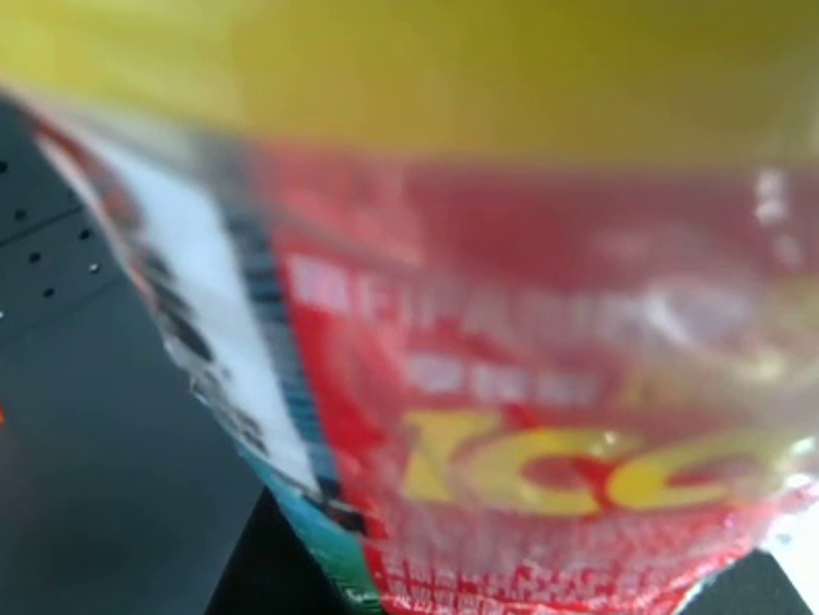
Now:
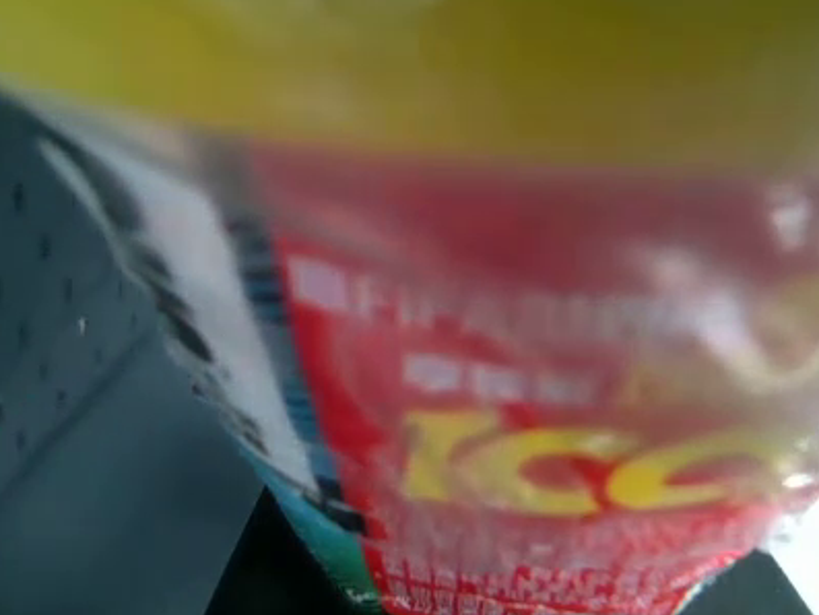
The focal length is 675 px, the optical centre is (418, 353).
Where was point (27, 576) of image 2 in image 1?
[151, 322]
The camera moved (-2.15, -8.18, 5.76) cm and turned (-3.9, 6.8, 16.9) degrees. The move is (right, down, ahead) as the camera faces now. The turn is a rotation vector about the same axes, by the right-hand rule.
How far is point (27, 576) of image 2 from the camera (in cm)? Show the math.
Same point in image 1: (151, 322)
Lens distortion: small
Corrected for the turn = (151, 322) rotated by (3.9, -6.8, -16.9) degrees = (50, 369)
Disparity in y = 369 - 576 = -207 px
Pixels from centre = 369 - 353 = 16 px
Depth = (focal length * move down - pixels from centre * move ahead) / disparity = (675 * (-8.18) - 16 * 5.76) / (-207) = (-5521.5 - 92.16) / (-207) = -5613.66 / (-207) = 27.1 cm
